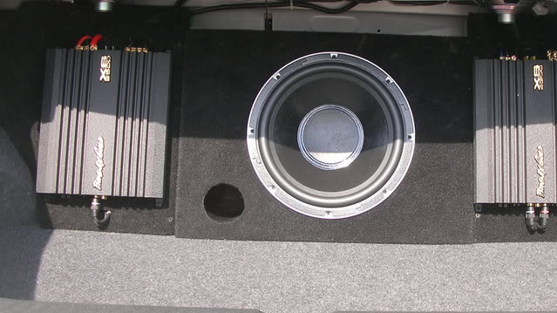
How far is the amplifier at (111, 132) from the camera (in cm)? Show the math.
Opposite edges: (103, 49), (103, 197)
Physical size ≈ 27.3 cm
Size in pixels = 197 - 49 = 148 px
Focal length ≈ 770 px
Depth = focal length × physical size / size in pixels = 770 × 27.3 / 148 = 142.0 cm
